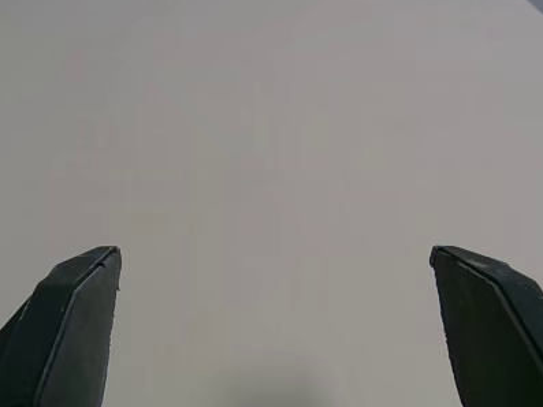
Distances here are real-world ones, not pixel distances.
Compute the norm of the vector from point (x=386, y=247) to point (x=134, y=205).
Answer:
4.8 inches
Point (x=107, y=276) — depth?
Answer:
4.4 inches
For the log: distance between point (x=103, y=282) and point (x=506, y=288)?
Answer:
3.1 inches
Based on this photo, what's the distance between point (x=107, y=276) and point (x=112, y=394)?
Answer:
3.8 inches
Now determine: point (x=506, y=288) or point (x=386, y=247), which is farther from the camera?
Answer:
point (x=386, y=247)
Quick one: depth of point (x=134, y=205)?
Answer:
10.4 inches
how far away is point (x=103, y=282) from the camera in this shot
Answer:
4.3 inches
